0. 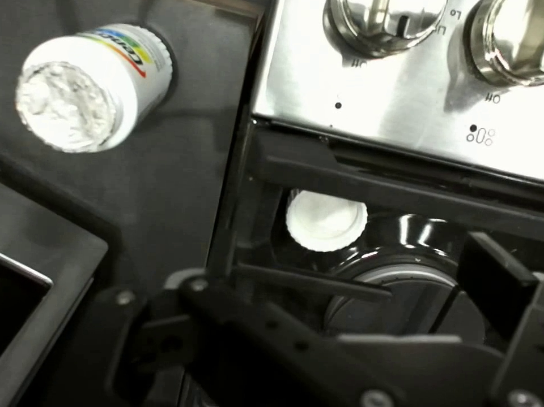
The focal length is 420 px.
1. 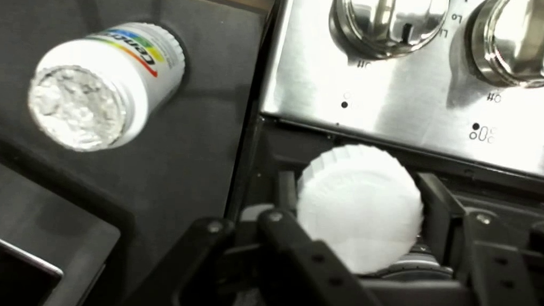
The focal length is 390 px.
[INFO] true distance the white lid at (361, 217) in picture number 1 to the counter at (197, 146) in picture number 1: 169 mm
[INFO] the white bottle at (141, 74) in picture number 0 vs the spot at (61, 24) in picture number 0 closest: The white bottle at (141, 74) in picture number 0
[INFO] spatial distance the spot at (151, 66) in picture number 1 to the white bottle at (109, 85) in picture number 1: 34 mm
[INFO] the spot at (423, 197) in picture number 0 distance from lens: 197 mm
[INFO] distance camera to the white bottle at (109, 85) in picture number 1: 174 mm
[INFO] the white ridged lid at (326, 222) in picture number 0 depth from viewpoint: 259 mm
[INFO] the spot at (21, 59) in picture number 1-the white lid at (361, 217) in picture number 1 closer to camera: The white lid at (361, 217) in picture number 1
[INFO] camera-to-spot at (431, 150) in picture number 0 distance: 214 mm
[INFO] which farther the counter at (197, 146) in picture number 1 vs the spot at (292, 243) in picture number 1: The counter at (197, 146) in picture number 1
